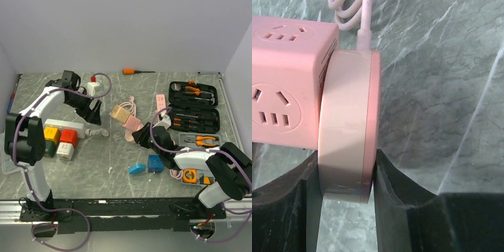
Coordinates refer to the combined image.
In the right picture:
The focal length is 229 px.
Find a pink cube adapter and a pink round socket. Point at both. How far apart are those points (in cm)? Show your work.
Pink cube adapter: pixel (268, 84), depth ~ 10.9 cm
Pink round socket: pixel (349, 121), depth ~ 11.1 cm
Difference across the image ~ 4.3 cm
Depth difference = 11.1 - 10.9 = 0.2 cm
Straight-line distance = sqrt(difference across the image**2 + depth difference**2) = sqrt(4.3**2 + 0.2**2) = 4.3 cm
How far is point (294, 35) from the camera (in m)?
0.12
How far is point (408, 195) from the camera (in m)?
0.07
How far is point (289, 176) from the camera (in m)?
0.10
